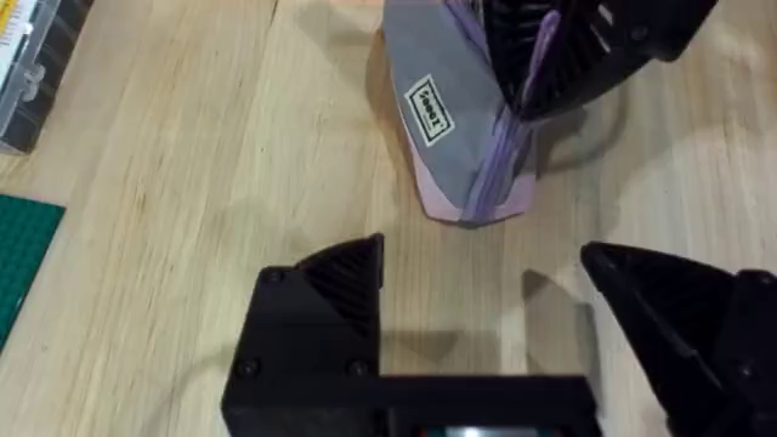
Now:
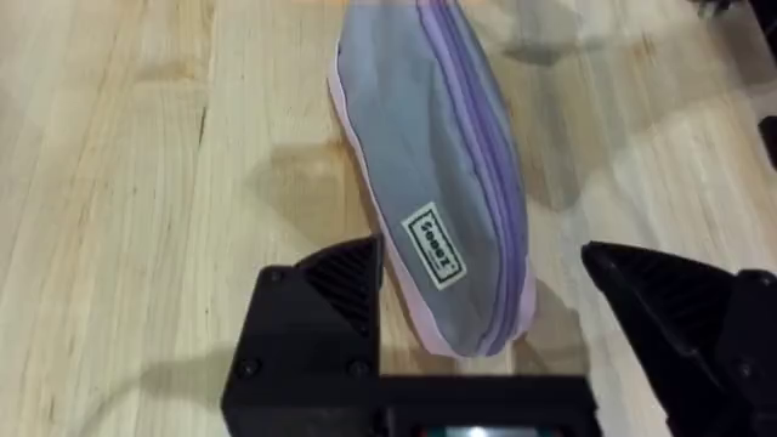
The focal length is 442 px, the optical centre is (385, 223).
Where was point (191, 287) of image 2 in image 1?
[252, 130]
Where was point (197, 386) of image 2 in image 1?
[249, 203]
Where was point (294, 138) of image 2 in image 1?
[349, 26]
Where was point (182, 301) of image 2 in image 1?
[244, 140]
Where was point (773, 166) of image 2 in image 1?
out of view
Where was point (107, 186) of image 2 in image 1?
[196, 48]
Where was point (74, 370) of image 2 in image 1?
[161, 178]
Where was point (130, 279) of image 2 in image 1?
[207, 119]
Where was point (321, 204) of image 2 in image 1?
[364, 80]
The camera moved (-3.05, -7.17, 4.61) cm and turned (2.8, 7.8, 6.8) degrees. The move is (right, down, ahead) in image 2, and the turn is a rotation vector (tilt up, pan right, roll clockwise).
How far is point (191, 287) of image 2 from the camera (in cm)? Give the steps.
Same point in image 1: (252, 130)
Lens distortion: small
Corrected for the turn = (252, 130) rotated by (-2.8, -7.8, -6.8) degrees = (175, 169)
Shift in y = 169 − 287 = -118 px
Pixels from centre = 169 − 223 = -54 px
Depth = (focal length × move down − pixels from centre × move ahead) / shift = (442 × (-7.17) − (-54) × 4.61) / (-118) = (-3169.14 − (-248.94)) / (-118) = -2920.2 / (-118) = 24.7 cm
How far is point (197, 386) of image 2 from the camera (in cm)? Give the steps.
Same point in image 1: (249, 203)
Lens distortion: small
Corrected for the turn = (249, 203) rotated by (-2.8, -7.8, -6.8) degrees = (180, 245)
Shift in y = 245 − 386 = -141 px
Pixels from centre = 245 − 223 = 22 px
Depth = (focal length × move down − pixels from centre × move ahead) / shift = (442 × (-7.17) − 22 × 4.61) / (-141) = (-3169.14 − 101.42) / (-141) = -3270.56 / (-141) = 23.2 cm
